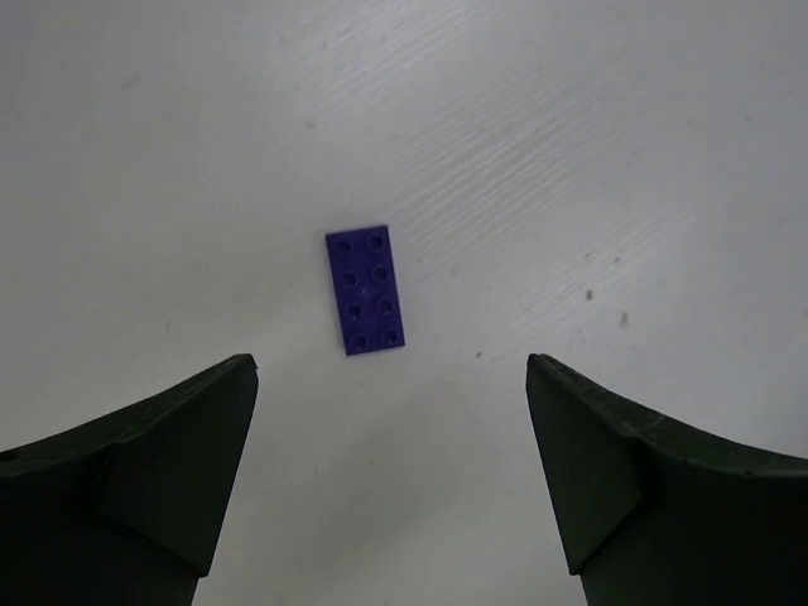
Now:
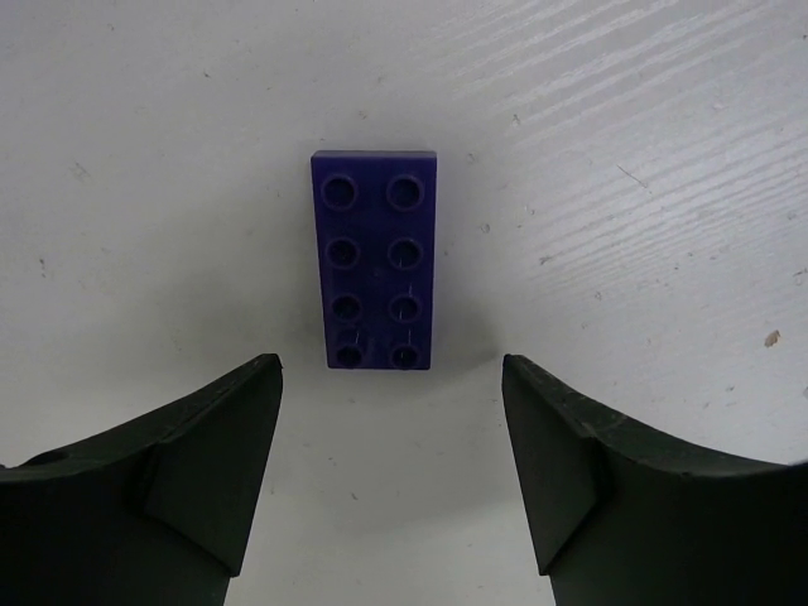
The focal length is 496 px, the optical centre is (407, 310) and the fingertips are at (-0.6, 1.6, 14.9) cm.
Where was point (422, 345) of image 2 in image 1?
[397, 328]
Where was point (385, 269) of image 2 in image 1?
[371, 286]
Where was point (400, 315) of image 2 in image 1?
[383, 311]
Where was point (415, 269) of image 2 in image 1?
[387, 282]
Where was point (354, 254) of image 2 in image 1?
[354, 279]
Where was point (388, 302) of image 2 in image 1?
[375, 304]
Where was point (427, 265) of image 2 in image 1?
[392, 279]
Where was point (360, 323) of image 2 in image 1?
[362, 320]
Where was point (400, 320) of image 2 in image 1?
[383, 314]
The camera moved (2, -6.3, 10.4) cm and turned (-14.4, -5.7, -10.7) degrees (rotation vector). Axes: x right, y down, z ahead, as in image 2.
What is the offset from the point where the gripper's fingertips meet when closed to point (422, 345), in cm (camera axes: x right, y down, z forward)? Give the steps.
In image 1: (397, 328)
Lens distortion: small
With the camera's turn undone = (397, 328) rotated by (14.4, 5.7, 10.7) degrees = (455, 205)
Shift in y = 205 - 345 = -140 px
Pixels from centre = 205 - 310 = -105 px
Depth = (focal length * move down - pixels from centre * move ahead) / shift = (496 * (-6.3) - (-105) * 10.4) / (-140) = (-3124.8 - (-1092)) / (-140) = -2032.8 / (-140) = 14.5 cm
Right of the camera = (x - centre x) * depth / focal length = (422 - 407) * 14.5 / 496 = 0.4 cm
Down from the camera = (y - centre y) * depth / focal length = (345 - 310) * 14.5 / 496 = 1.0 cm
Offset = (right, down, depth) - fingertips = (0.4, 1.0, 14.5) - (-0.6, 1.6, 14.9) = (1.0, -0.6, -0.4) cm
If I closed now, would that point be between the fingertips? yes
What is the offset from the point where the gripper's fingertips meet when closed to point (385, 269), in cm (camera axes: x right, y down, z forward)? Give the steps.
In image 1: (371, 286)
Lens distortion: small
With the camera's turn undone = (371, 286) rotated by (14.4, 5.7, 10.7) degrees = (437, 156)
Shift in y = 156 - 269 = -113 px
Pixels from centre = 156 - 310 = -154 px
Depth = (focal length * move down - pixels from centre * move ahead) / shift = (496 * (-6.3) - (-154) * 10.4) / (-113) = (-3124.8 - (-1601.6)) / (-113) = -1523.2 / (-113) = 13.5 cm
Right of the camera = (x - centre x) * depth / focal length = (385 - 407) * 13.5 / 496 = -0.6 cm
Down from the camera = (y - centre y) * depth / focal length = (269 - 310) * 13.5 / 496 = -1.1 cm
Offset = (right, down, depth) - fingertips = (-0.6, -1.1, 13.5) - (-0.6, 1.6, 14.9) = (0.0, -2.7, -1.4) cm
If I closed now, would that point be between the fingertips? no
